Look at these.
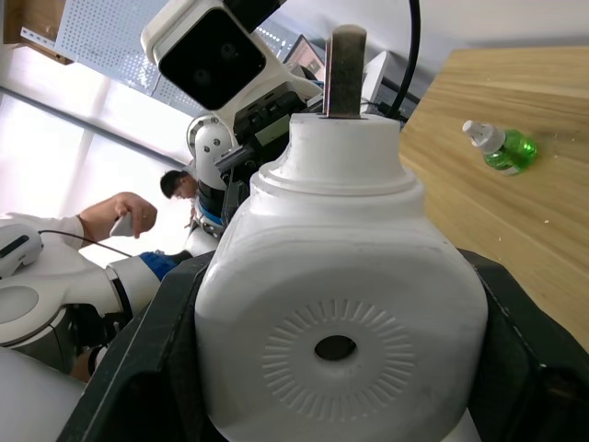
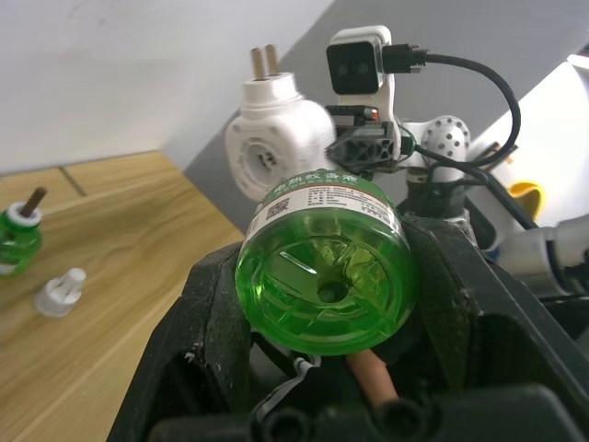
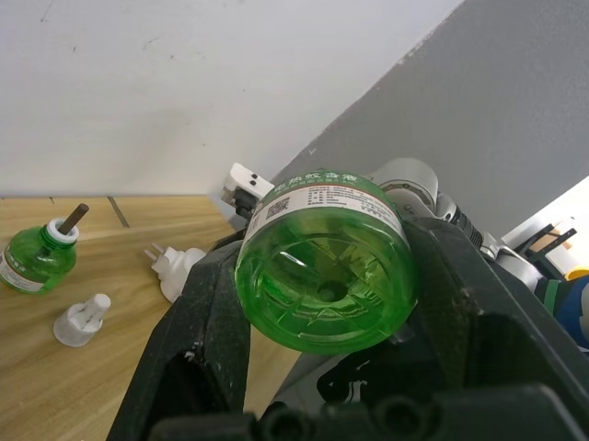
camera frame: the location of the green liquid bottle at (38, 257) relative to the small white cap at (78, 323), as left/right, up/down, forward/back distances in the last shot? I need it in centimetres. left: 2.5, up: 4.6, back: 0.4
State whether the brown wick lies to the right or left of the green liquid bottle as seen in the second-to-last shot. left
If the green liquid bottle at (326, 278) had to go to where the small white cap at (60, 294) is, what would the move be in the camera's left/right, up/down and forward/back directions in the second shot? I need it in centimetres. left: 17.9, down: 3.9, forward: 17.3
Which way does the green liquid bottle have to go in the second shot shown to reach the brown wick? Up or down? up
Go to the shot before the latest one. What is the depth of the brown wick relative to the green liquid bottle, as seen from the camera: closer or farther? farther
